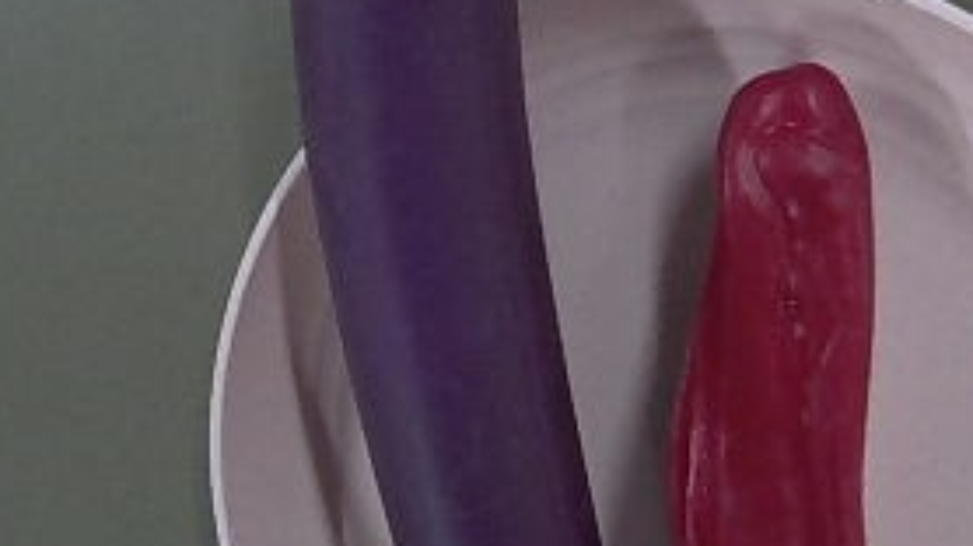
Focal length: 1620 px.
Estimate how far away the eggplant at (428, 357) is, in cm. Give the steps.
Physical size ≈ 3.9 cm
Opposite edges: (348, 371), (558, 336)
Size in the image = √((558 - 348)² + (371 - 336)²) = 213 px
Depth = focal length · physical size / size in the image = 1620 · 3.9 / 213 = 29.7 cm
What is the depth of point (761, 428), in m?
0.29
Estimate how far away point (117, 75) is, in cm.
37.5
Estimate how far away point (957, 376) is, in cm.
31.0
